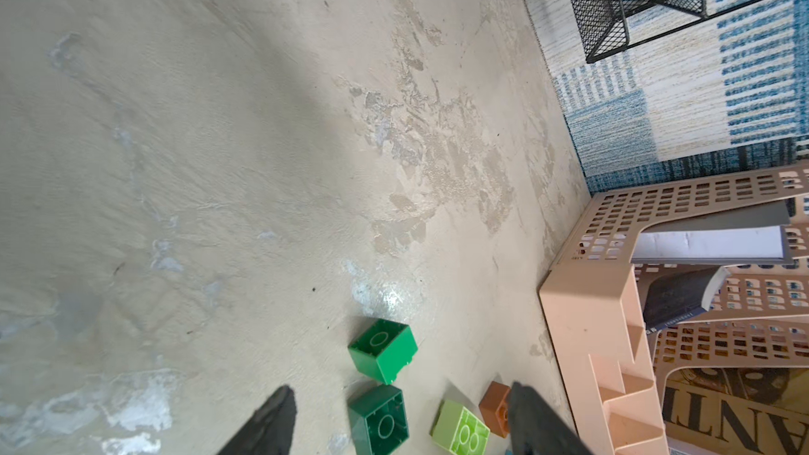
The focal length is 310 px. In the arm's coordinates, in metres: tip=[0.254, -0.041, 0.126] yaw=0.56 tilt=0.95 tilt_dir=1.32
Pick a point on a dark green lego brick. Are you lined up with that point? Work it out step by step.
Dark green lego brick: pixel (378, 421)
Where the gripper would land if lowered vertically: (272, 343)
Offset right in the image: about 0.060 m
Offset up in the image: about -0.049 m
Image right, in the arm's axes = (cos(yaw), sin(yaw)) = (cos(0.56), sin(0.56)) = (0.847, 0.531)
Image up, in the arm's axes = (-sin(yaw), cos(yaw)) = (-0.531, 0.847)
Move = offset right * image right + offset up * image up = 0.060 * (0.847, 0.531) + (-0.049) * (-0.531, 0.847) = (0.077, -0.010) m
Goal = tip + move = (0.254, -0.041) + (0.077, -0.010) = (0.331, -0.051) m
Distance to move = sqrt(0.077^2 + (-0.010)^2) = 0.078 m
Lined up (within 0.02 m)? 0.078 >= 0.02, so no
